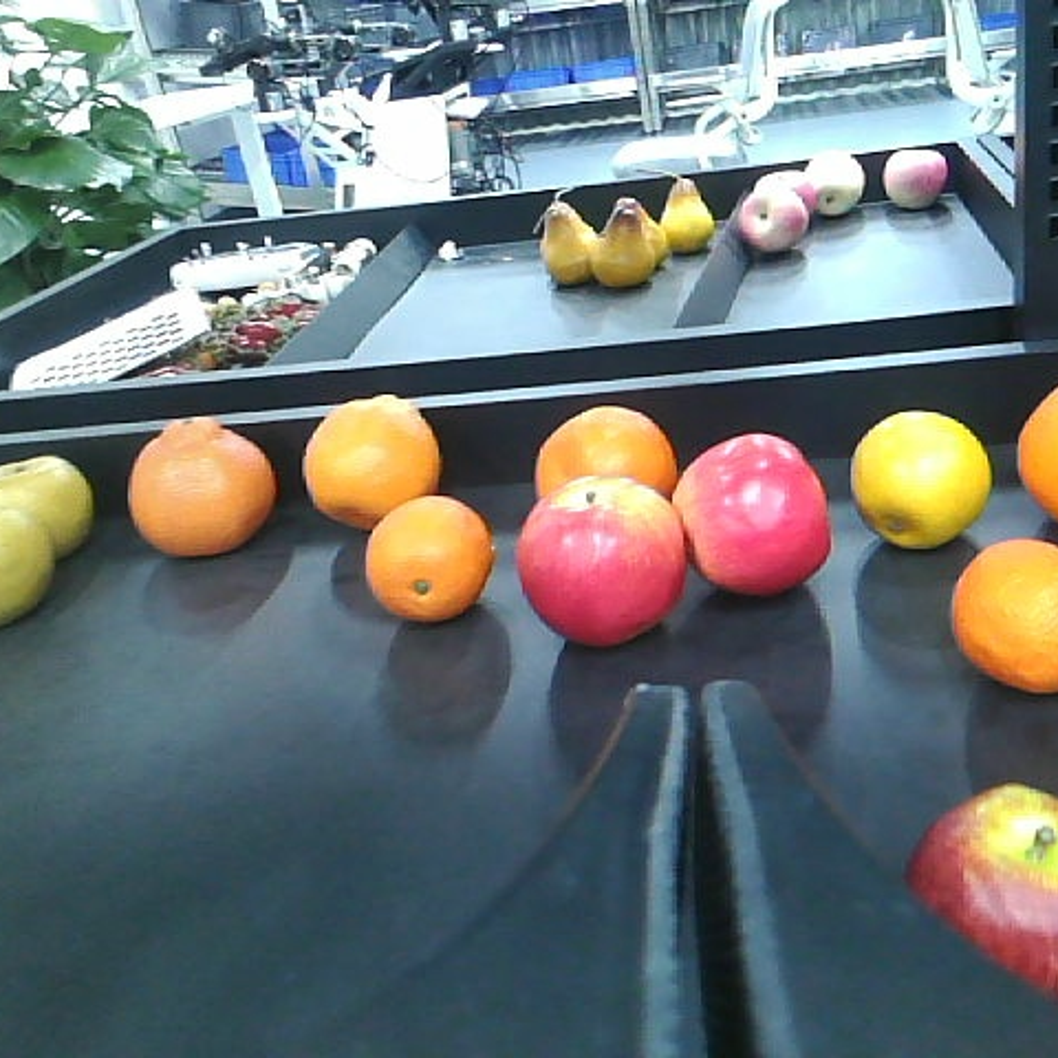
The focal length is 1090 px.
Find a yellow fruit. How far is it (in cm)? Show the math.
Pixel: (922, 479)
Edges: (851, 479), (990, 479)
Apparent span = 990 - 851 = 139 px
Real span ≈ 8.2 cm
Depth = focal length · real span / apparent span = 1090 · 8.2 / 139 = 64.3 cm
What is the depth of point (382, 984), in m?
0.436
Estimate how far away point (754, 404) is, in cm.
81.1
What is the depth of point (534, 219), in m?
1.597
